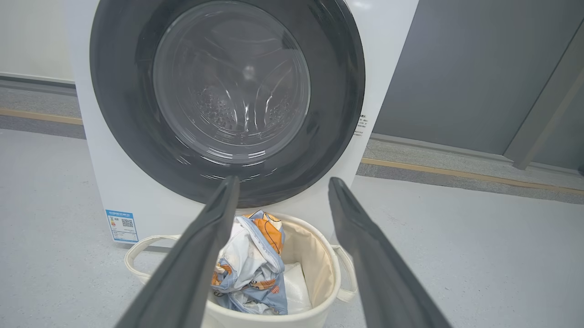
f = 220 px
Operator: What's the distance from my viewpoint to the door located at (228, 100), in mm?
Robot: It's roughly 479 mm from the lens.
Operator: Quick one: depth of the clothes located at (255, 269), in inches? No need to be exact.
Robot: Maybe 17 in.
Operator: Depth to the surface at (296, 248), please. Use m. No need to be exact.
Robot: It's about 0.60 m away.
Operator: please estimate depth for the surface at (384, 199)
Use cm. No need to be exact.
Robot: 112 cm or so.
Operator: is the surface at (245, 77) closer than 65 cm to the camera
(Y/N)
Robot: Y
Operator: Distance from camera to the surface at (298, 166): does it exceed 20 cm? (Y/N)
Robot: Y
